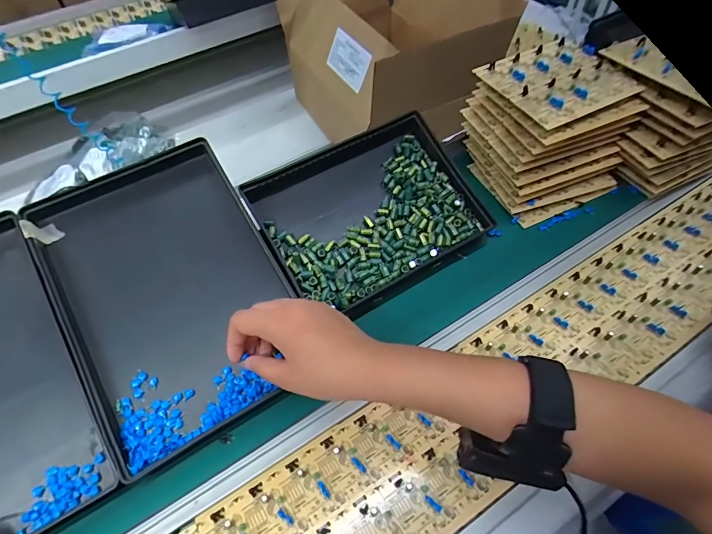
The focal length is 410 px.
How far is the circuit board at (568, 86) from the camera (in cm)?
45.1
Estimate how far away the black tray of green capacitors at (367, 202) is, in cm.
45.1
